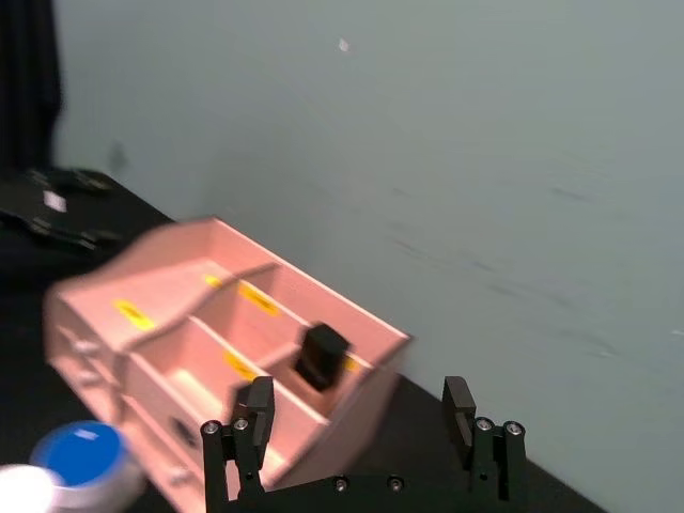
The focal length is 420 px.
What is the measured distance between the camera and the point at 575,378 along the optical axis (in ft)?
1.458

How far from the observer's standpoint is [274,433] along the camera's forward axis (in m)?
0.341

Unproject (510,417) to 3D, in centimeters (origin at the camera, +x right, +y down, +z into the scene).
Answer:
(20.3, 19.0, 49.4)

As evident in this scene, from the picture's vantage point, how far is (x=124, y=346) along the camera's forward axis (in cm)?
35.2

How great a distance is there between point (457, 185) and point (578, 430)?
298 mm

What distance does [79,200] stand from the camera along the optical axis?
745 mm

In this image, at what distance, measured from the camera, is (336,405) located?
1.192 ft

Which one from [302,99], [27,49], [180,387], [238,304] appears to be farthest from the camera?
[27,49]

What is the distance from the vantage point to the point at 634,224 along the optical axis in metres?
0.386

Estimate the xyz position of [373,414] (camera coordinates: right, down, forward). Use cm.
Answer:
(3.2, 14.7, 39.1)

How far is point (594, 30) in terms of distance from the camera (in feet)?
1.223

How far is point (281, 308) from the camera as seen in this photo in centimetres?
39.3

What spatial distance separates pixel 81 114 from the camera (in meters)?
0.897

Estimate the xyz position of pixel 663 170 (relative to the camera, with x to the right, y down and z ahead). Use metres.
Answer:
(0.285, -0.076, 0.366)

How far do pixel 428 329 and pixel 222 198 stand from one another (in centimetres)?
39.5

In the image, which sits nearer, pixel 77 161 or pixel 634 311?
pixel 634 311

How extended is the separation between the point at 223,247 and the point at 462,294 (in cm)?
28.8

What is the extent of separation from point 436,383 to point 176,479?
332 mm

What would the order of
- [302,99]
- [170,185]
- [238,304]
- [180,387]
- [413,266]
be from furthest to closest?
[170,185] → [302,99] → [413,266] → [238,304] → [180,387]

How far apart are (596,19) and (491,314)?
304 mm

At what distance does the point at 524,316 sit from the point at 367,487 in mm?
408

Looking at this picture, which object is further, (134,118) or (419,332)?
(134,118)

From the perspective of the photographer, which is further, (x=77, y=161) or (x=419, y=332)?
(x=77, y=161)
